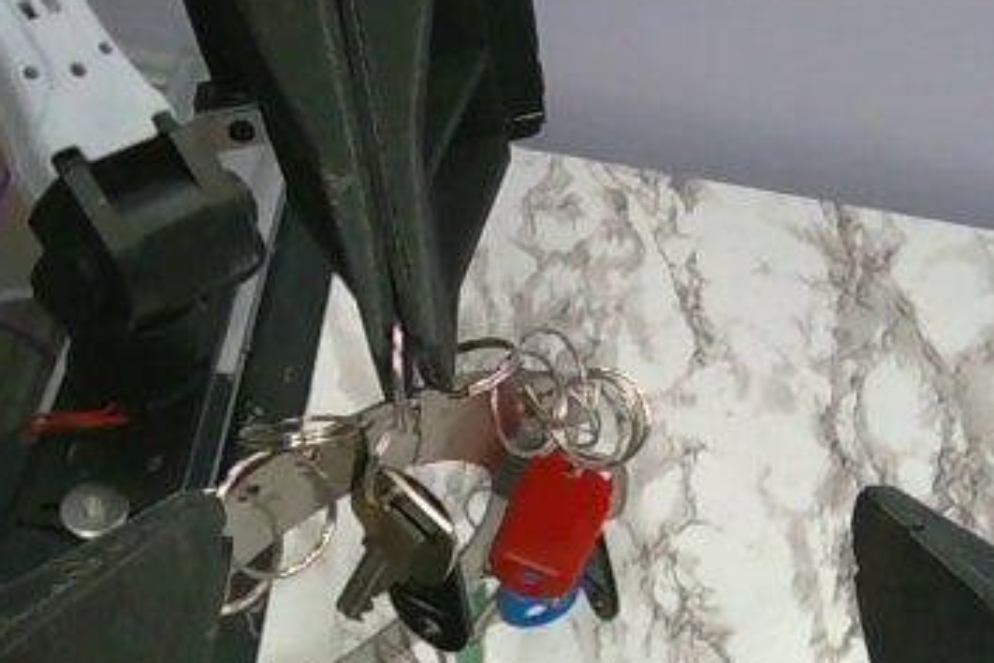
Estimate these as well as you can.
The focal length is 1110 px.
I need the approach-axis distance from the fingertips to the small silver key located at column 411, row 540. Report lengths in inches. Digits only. 1
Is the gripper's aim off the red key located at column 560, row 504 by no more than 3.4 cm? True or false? False.
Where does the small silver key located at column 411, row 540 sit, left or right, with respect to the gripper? left
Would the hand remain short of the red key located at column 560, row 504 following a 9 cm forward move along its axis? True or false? False.
